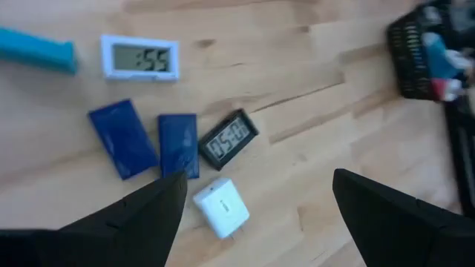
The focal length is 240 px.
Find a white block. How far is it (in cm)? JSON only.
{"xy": [221, 209], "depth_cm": 21.9}
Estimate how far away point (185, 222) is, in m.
0.23
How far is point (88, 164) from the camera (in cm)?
19.5
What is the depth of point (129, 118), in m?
0.20
